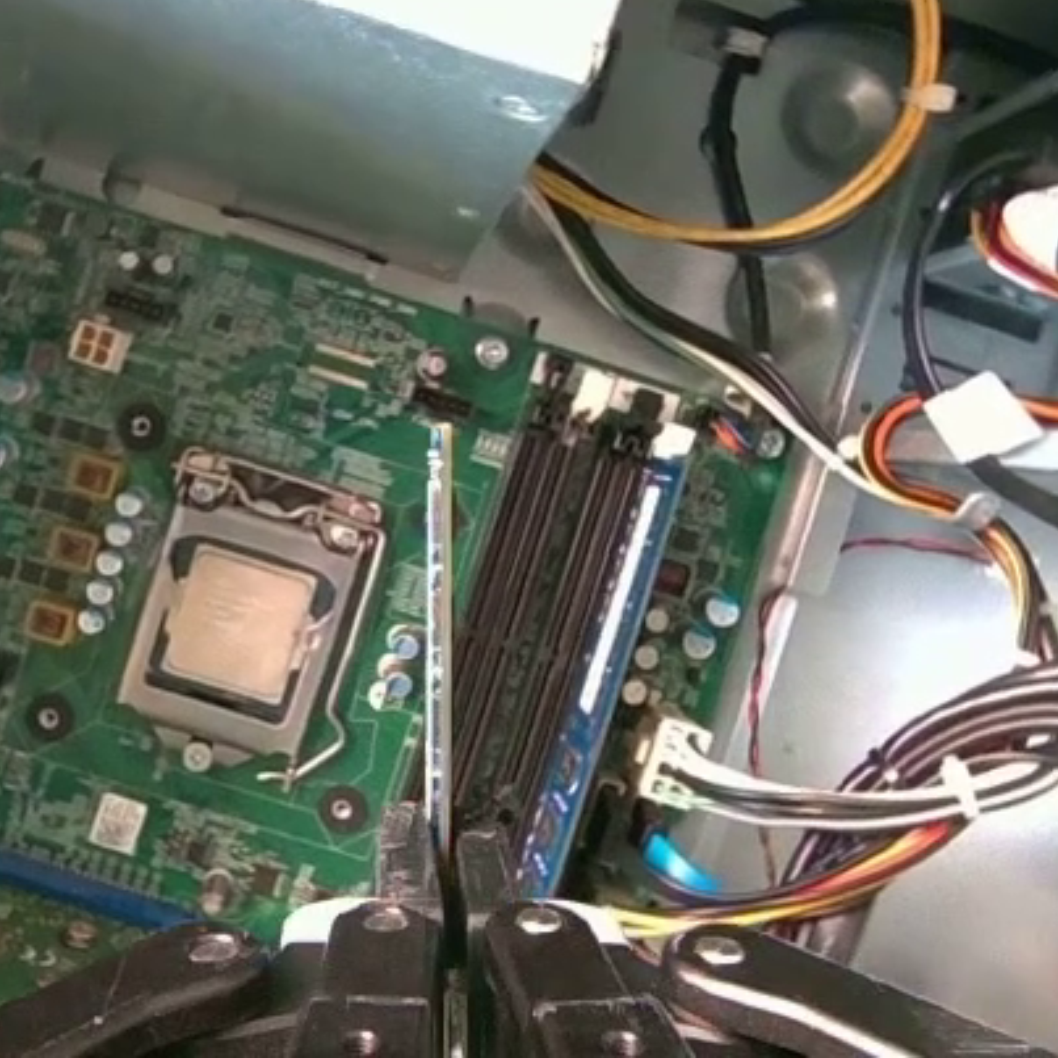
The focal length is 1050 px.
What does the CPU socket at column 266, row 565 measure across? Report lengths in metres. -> Edge to edge, the CPU socket at column 266, row 565 spans 0.051 metres.
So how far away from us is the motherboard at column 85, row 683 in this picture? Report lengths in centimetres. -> The camera is separated from the motherboard at column 85, row 683 by 25.6 centimetres.
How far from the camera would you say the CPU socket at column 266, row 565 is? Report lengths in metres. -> Looking through the camera, the CPU socket at column 266, row 565 is about 0.251 metres away.
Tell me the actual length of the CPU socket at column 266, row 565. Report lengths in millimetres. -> The longest side of the CPU socket at column 266, row 565 is approximately 72 millimetres.
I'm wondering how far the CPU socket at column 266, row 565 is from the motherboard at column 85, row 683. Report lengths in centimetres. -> The motherboard at column 85, row 683 and the CPU socket at column 266, row 565 sit about 5.5 centimetres from each other.
